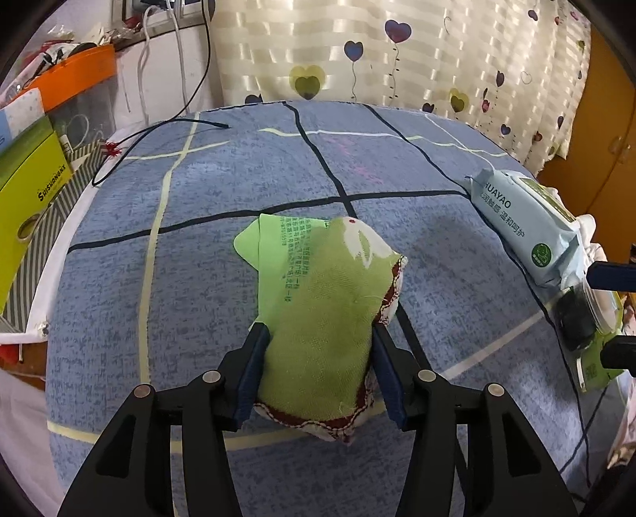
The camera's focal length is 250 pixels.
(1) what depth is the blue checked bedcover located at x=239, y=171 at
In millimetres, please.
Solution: 221
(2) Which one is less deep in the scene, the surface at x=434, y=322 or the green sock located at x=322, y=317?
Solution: green sock located at x=322, y=317
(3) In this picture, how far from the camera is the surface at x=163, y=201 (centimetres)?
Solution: 18.8
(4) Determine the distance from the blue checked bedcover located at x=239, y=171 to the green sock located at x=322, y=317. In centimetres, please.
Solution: 18.5
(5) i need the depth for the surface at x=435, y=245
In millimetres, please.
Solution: 187
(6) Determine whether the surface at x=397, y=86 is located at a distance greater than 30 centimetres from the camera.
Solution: Yes
